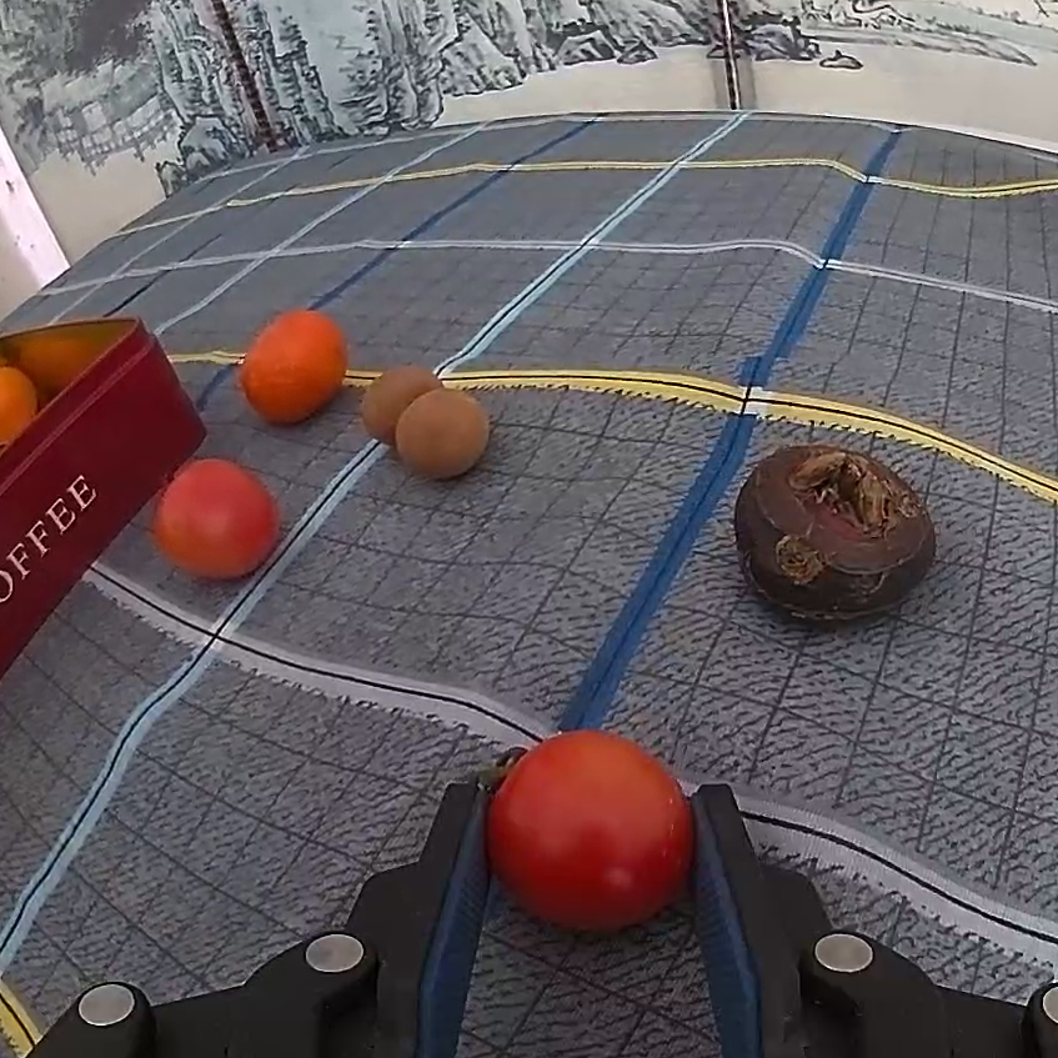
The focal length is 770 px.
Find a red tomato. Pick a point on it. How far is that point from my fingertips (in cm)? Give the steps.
Where the fingertips would meet: at (592, 816), depth ≈ 12.9 cm
Red tomato: at (590, 827), depth ≈ 10.4 cm
Forward = object depth - fingertip depth = 10.4 - 12.9 = -2.5 cm
Right of the fingertips ≈ 0.0 cm
Down from the fingertips ≈ -0.5 cm
Straight-line distance = sqrt(forward^2 + right^2 + down^2) = sqrt((-2.5)^2 + 0.0^2 + (-0.5)^2) = 2.5 cm
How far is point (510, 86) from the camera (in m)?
0.580
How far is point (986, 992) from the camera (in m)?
0.098
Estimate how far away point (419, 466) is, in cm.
19.7
